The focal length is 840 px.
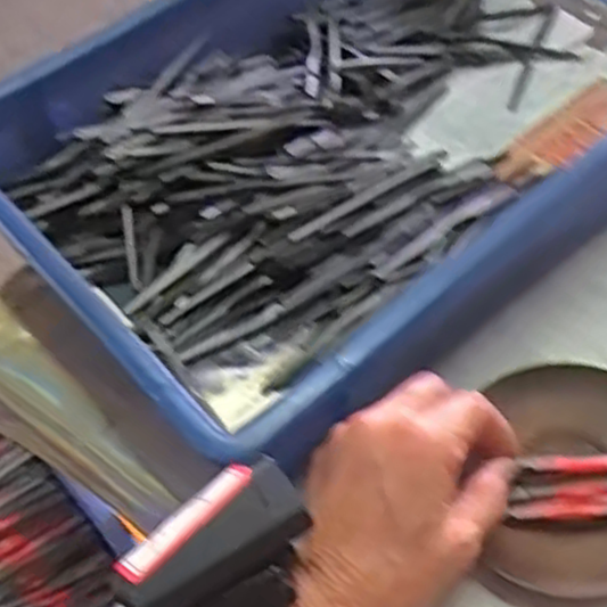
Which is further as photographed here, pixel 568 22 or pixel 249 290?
pixel 568 22

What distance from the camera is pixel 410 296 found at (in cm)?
37.0

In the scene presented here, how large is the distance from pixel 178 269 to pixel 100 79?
0.13 m

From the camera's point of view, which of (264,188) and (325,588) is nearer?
(325,588)

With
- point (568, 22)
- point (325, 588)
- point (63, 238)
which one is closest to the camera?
point (325, 588)

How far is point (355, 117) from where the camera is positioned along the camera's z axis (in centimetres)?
52.0

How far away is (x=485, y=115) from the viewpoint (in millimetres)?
541

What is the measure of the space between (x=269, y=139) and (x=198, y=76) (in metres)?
0.07

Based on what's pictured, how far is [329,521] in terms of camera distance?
0.31 meters

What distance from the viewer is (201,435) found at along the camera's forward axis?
34.9cm

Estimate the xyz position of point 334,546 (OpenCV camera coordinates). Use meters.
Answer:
(0.012, 0.091, 0.304)

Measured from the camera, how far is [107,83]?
521 millimetres

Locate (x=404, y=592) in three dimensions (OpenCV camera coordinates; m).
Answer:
(0.037, 0.107, 0.297)

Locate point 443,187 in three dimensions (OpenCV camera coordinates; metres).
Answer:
(0.079, -0.063, 0.476)

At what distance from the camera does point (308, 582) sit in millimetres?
301

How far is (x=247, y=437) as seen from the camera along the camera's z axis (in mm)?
340

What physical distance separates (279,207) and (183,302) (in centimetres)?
7.3

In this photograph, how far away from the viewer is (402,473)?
0.30m

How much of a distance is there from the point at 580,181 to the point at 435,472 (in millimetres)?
179

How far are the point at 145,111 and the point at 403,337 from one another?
0.758 ft

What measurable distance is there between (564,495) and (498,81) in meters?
0.30

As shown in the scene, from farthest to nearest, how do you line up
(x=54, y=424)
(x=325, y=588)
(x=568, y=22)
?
1. (x=568, y=22)
2. (x=54, y=424)
3. (x=325, y=588)
